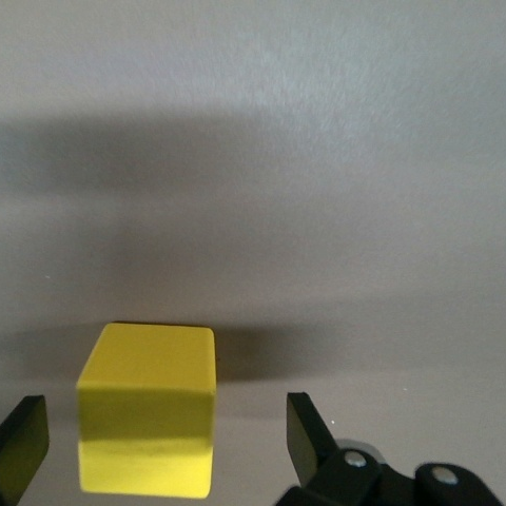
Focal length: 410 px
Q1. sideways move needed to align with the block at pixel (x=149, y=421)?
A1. From here, 0.6cm to the left.

